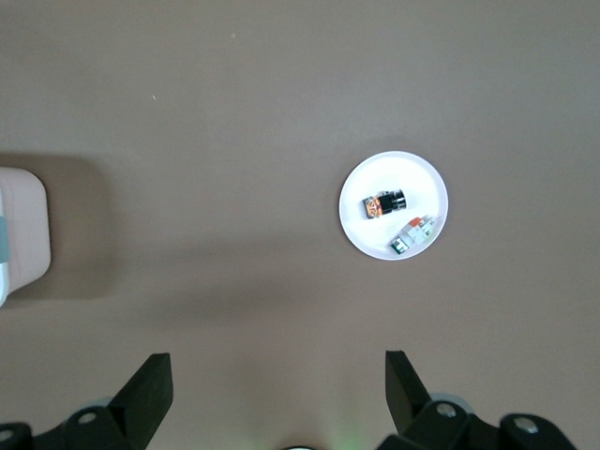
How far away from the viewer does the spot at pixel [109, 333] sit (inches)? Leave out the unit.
26.2

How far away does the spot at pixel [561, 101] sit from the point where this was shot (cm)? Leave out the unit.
60.7

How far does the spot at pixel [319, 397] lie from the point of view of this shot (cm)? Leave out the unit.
68.5

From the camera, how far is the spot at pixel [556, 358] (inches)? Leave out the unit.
26.5

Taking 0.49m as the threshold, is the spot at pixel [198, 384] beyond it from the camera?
yes

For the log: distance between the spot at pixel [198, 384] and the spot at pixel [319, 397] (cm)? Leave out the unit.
23.0

